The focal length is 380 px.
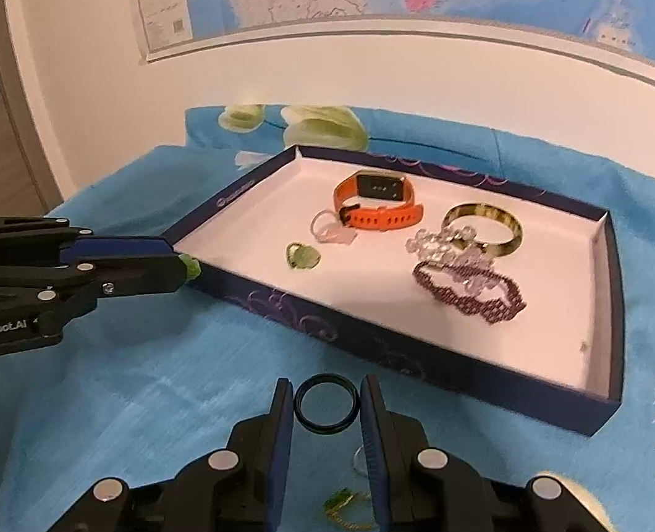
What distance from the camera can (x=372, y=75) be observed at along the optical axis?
382 millimetres

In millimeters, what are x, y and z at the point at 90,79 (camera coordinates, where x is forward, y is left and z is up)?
(700, 563, 462)

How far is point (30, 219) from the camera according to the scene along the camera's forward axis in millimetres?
164

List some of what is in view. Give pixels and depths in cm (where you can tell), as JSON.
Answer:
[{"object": "tray", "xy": [446, 369], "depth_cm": 16.4}, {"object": "black ring", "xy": [325, 405]}]

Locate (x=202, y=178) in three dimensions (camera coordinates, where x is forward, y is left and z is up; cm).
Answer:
(40.0, 13.9, 10.0)

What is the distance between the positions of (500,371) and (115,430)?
19.5 cm

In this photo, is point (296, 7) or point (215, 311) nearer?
point (215, 311)

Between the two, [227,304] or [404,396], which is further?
[227,304]

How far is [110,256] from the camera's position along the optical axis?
0.147 metres

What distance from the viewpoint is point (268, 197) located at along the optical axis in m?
0.345

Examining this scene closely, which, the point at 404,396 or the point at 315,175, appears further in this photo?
the point at 315,175

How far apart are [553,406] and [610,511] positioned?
61mm

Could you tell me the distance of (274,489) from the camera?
0.221 feet

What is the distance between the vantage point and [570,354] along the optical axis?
178mm

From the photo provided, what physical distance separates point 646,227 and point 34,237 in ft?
1.510

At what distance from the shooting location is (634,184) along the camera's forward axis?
26.1 cm

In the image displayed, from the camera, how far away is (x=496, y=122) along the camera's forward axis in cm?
33.6

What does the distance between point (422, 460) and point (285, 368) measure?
0.435ft
